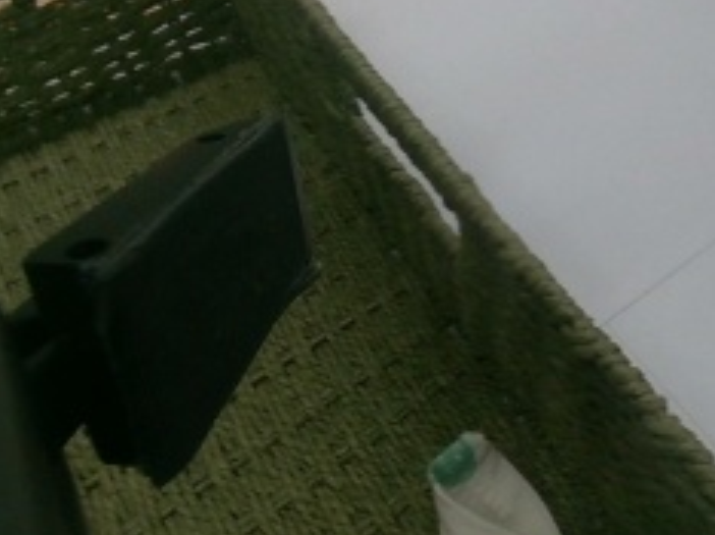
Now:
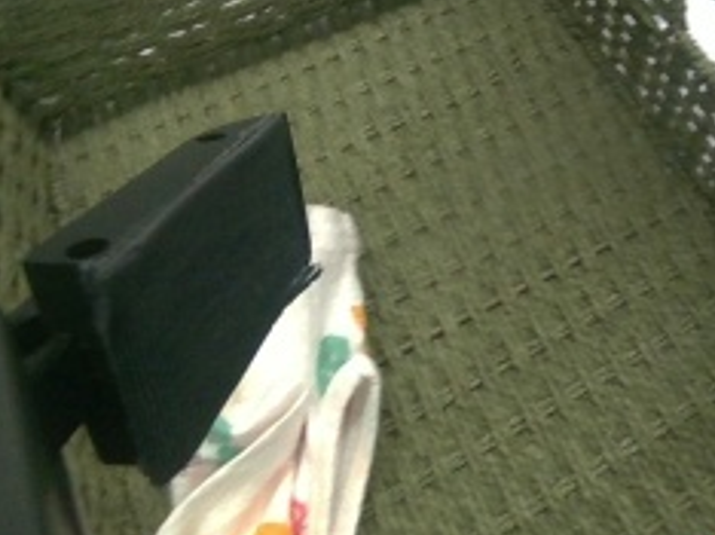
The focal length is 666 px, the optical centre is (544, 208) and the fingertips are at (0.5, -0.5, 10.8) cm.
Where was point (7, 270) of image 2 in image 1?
out of view
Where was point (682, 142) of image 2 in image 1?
[393, 223]
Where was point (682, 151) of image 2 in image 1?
[397, 232]
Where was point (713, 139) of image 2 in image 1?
[406, 219]
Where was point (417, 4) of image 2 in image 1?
[139, 106]
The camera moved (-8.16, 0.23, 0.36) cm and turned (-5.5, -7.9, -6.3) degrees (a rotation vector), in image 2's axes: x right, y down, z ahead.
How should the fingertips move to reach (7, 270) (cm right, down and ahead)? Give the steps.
In image 1: out of view, so can't triangulate
Estimated depth ≈ 23.0 cm
Right of the camera ≈ -18.8 cm
Down from the camera ≈ 2.2 cm
From the fingertips = (right, down, depth) − fingertips = (-18.8, 2.2, 23.0) − (0.5, -0.5, 10.8) = (-19.3, 2.7, 12.2) cm
Between the fingers? no
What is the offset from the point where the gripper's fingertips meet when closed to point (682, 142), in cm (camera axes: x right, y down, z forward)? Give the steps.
In image 1: (393, 223)
Lens distortion: small
Without the rotation = (393, 223) rotated by (5.5, 7.9, 6.3) degrees = (490, 148)
Shift in x = 490 − 682 = -192 px
Pixels from centre = 490 − 544 = -54 px
Depth = (focal length × move right − pixels from centre × move ahead) / shift = (666 × (-8.16) − (-54) × 0.36) / (-192) = (-5434.56 − (-19.44)) / (-192) = -5415.12 / (-192) = 28.2 cm
Right of the camera = (x − centre x) × depth / focal length = (682 − 544) × 28.2 / 666 = 5.8 cm
Down from the camera = (y − centre y) × depth / focal length = (142 − 208) × 28.2 / 666 = -2.8 cm
From the fingertips = (right, down, depth) − fingertips = (5.8, -2.8, 28.2) − (0.5, -0.5, 10.8) = (5.3, -2.3, 17.4) cm
Between the fingers? no
